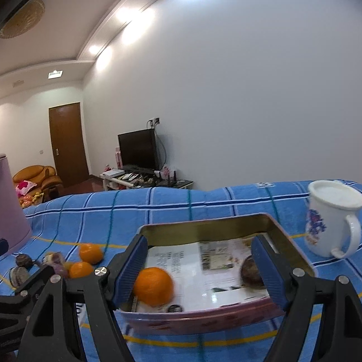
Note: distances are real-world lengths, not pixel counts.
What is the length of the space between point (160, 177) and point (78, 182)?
3.41 m

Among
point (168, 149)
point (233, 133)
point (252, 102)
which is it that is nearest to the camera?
point (252, 102)

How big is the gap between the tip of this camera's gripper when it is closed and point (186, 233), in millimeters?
136

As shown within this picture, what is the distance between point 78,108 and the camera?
3.62 meters

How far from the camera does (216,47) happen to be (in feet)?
3.55

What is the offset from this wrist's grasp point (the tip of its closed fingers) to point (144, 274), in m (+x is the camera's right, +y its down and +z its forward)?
(-0.058, 0.059, 0.041)

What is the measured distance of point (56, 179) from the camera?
9.134 feet

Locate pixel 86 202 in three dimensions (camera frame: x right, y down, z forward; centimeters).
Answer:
(-21.8, 4.4, 34.8)

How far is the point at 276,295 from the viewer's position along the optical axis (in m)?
0.05

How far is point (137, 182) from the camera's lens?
175.1 cm

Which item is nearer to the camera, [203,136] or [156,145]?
[203,136]

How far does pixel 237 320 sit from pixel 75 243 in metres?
0.32

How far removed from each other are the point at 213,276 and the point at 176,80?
169.0 centimetres

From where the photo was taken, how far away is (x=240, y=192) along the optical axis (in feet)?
1.01

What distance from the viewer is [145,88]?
5.914ft

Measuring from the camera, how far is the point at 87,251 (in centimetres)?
22.7

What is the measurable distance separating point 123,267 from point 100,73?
3.73 m

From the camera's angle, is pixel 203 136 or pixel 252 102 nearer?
pixel 252 102

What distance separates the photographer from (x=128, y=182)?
1.85 meters

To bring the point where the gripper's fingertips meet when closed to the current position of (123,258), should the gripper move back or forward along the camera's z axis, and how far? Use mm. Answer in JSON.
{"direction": "back", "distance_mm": 43}

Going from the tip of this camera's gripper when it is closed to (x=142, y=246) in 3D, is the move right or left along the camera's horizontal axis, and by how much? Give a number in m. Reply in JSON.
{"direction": "left", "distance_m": 0.039}

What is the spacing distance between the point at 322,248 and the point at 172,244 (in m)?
0.24

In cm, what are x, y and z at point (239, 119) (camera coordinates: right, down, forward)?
(42.3, -46.2, 116.4)

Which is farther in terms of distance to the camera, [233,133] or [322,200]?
[233,133]

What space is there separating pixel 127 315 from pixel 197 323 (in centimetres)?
6.3

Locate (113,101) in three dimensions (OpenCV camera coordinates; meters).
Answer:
(-1.127, -1.302, 2.422)

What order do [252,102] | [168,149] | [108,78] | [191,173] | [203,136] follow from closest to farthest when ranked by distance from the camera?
[252,102] → [203,136] → [191,173] → [168,149] → [108,78]
